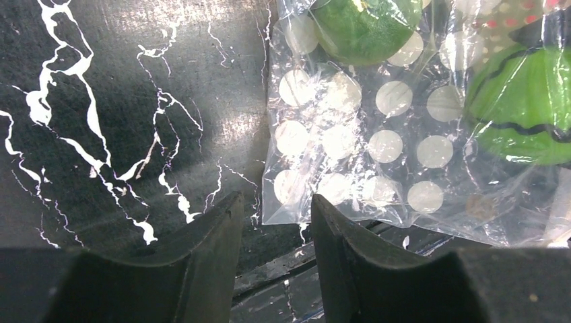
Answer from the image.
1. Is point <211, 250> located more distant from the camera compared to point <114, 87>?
no
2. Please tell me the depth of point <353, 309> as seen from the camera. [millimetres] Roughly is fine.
67
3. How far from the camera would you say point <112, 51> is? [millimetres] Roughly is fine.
182
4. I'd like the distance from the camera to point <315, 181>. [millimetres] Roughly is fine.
270
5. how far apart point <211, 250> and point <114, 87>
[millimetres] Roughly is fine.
156
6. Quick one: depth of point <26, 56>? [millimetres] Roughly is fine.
165
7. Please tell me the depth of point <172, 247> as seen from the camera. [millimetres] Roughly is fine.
78
